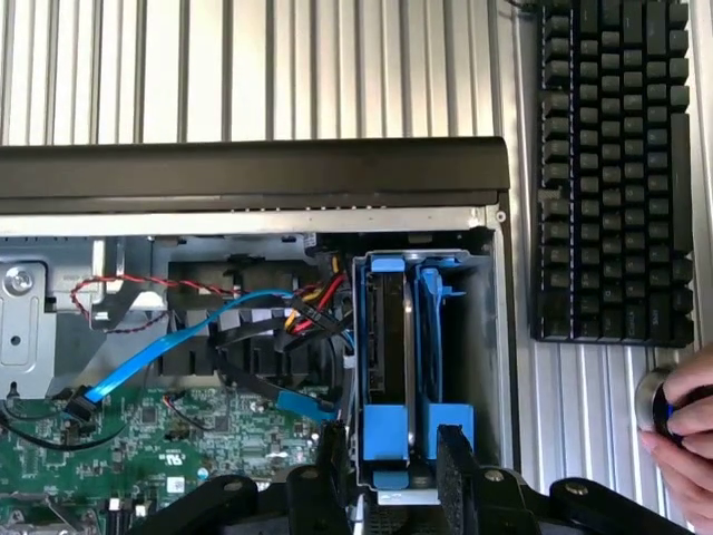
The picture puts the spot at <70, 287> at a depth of 27 centimeters.
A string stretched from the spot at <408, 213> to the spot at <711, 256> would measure 33 centimeters.
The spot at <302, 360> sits 28 centimeters from the camera.
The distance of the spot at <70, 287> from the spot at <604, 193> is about 39 centimeters.
